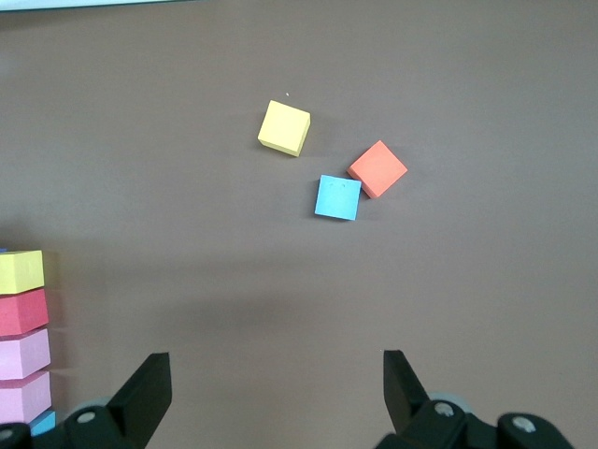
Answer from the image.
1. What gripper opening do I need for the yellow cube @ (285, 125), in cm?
6
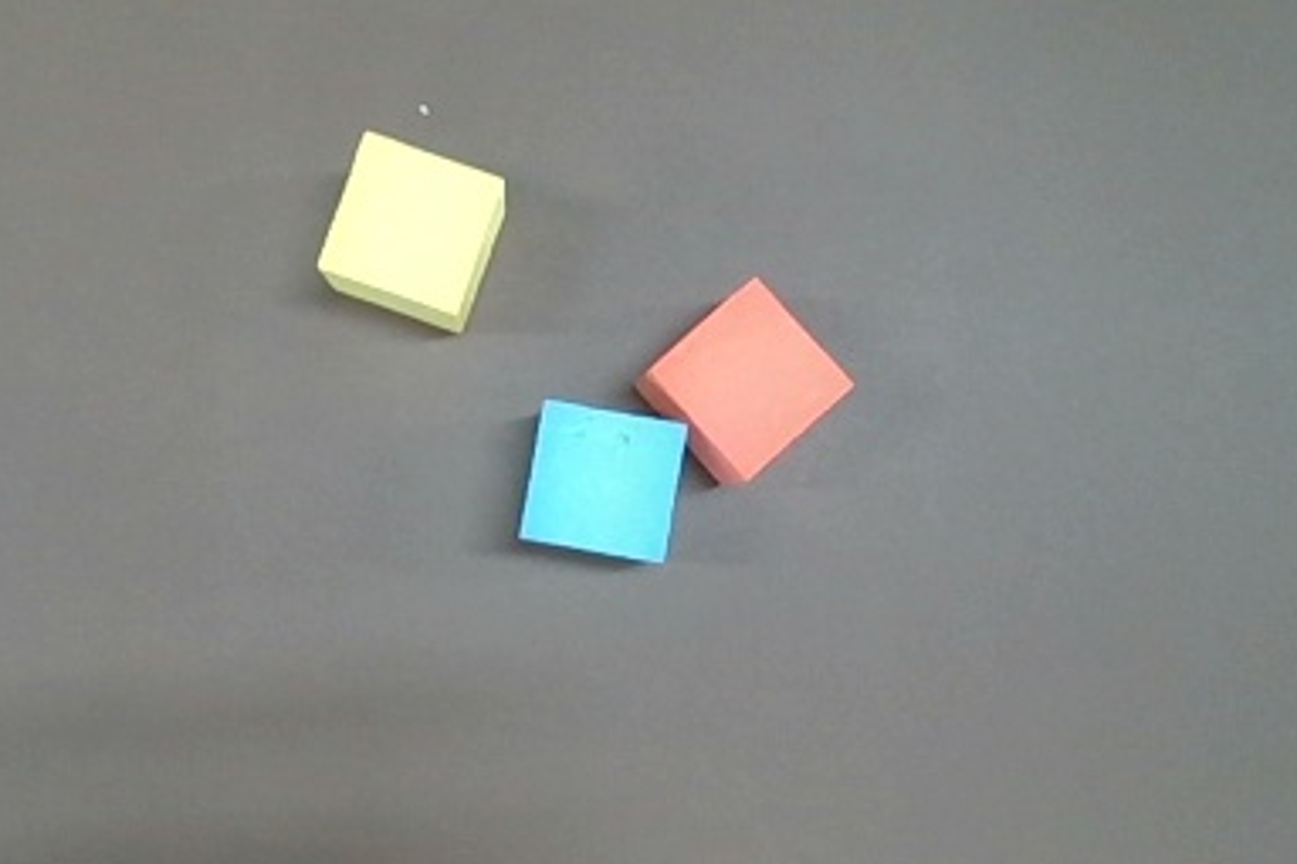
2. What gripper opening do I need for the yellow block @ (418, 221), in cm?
6
